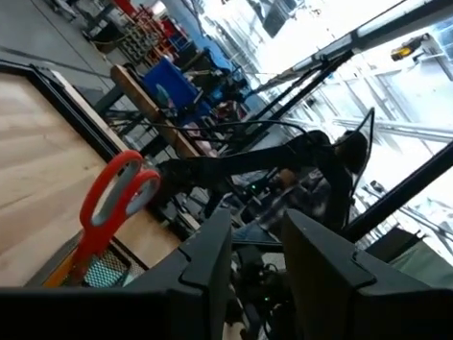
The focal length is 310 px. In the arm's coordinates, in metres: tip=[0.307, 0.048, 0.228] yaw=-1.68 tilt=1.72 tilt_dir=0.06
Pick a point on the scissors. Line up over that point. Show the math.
Scissors: at (134, 187)
Where the gripper would land: below the picture
Offset right in the picture ≈ -0.052 m
Offset up in the picture ≈ 0.153 m
Picture right, in the arm's axes = (cos(yaw), sin(yaw)) = (cos(-1.68), sin(-1.68)) = (-0.109, -0.994)
Picture up, in the arm's axes = (-sin(yaw), cos(yaw)) = (0.994, -0.109)
Move = offset right × picture right + offset up × picture up = -0.052 × (-0.109, -0.994) + 0.153 × (0.994, -0.109) = (0.158, 0.035) m
Goal = tip + move = (0.307, 0.048) + (0.158, 0.035) = (0.465, 0.083) m
Length of the move = √(0.158² + 0.035²) = 0.162 m
Already lined up (within 0.02 m)? 0.162 ≥ 0.02, so no
